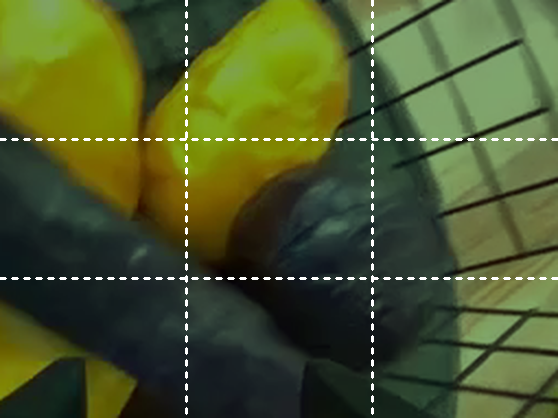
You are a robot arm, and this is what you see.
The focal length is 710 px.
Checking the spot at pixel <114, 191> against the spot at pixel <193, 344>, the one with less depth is the spot at pixel <193, 344>.
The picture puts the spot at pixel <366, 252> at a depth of 19.9 cm.
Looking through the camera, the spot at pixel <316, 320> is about 19.9 cm away.
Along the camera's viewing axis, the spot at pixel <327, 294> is 19.7 cm out.
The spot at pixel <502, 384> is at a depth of 38.0 cm.
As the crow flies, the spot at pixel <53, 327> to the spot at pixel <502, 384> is 30.2 cm.
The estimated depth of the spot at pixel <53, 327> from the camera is 12.8 cm.
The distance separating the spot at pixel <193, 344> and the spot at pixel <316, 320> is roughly 7.3 cm.
